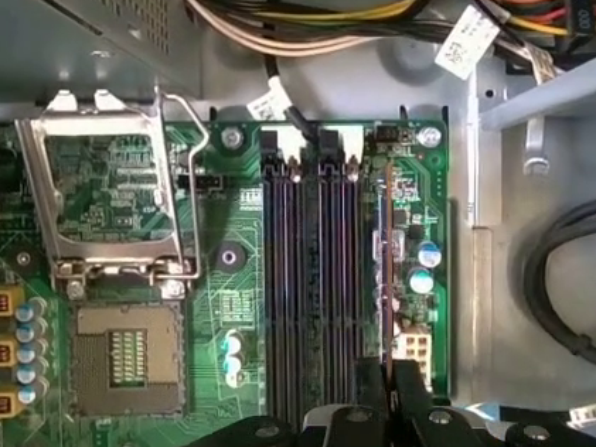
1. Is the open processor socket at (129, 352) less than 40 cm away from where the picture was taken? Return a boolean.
true
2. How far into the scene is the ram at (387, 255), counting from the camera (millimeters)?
The ram at (387, 255) sits about 197 mm away.
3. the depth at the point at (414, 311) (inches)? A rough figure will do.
I'd say 8 in.
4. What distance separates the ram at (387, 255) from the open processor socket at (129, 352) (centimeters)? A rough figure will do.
I'd say 10 cm.
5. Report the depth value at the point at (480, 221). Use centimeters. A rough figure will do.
21 cm or so.
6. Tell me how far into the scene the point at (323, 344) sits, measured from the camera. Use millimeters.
That's 202 mm.
